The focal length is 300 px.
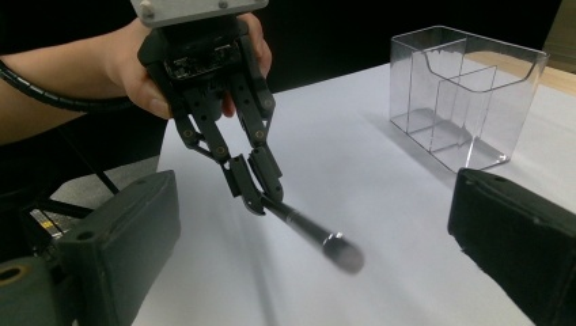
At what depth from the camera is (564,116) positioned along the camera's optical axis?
31.1 cm

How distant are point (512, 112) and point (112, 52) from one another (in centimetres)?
31.5

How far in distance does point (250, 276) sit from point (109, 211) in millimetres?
180

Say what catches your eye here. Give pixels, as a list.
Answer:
- brush (309, 235)

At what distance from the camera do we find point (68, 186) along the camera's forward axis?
1.74 meters

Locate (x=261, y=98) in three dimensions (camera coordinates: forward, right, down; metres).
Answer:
(0.191, -0.017, -0.041)

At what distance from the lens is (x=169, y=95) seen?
0.582 feet

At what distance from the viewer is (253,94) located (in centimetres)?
19.3

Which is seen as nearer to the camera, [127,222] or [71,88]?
[127,222]

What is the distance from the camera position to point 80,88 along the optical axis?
243mm

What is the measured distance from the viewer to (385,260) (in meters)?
0.22

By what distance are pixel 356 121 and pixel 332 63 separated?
1.979 feet

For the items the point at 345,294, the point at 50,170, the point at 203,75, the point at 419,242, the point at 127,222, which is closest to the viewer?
the point at 127,222

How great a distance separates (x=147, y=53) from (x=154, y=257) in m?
0.15

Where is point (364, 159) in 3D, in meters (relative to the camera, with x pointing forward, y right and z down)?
(0.317, 0.083, -0.003)

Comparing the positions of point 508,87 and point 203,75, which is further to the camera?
point 508,87

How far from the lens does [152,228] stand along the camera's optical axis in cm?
7.5

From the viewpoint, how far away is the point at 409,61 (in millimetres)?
288
